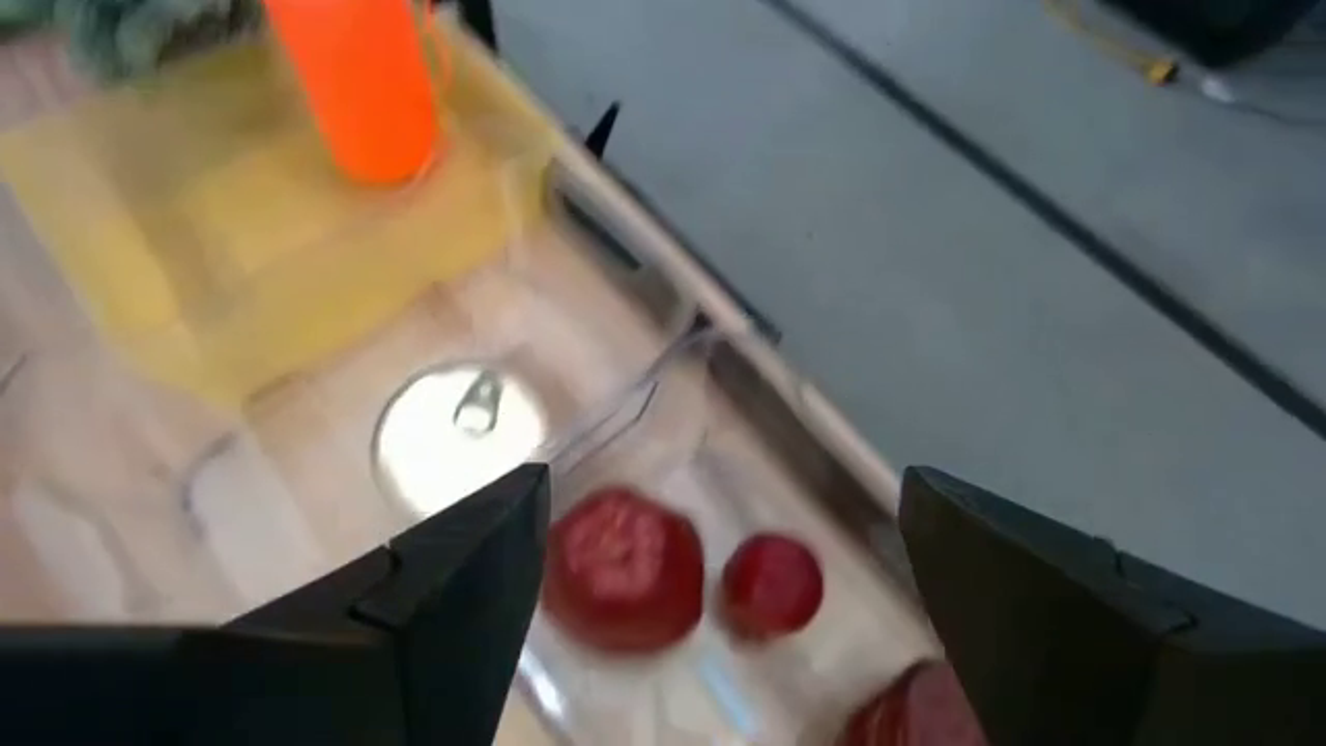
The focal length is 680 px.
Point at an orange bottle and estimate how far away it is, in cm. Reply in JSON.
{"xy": [353, 44], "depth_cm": 36.4}
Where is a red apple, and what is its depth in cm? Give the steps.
Location: (624, 570)
Edge pixels: (622, 488), (622, 651)
Span in pixels = 651 - 488 = 163 px
Actual span ≈ 6.5 cm
Distance from the camera = focal length * actual span / span in pixels = 680 * 6.5 / 163 = 27.1 cm
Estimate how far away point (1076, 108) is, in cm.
190.5
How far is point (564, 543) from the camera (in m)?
0.267
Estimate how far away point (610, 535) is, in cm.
26.8
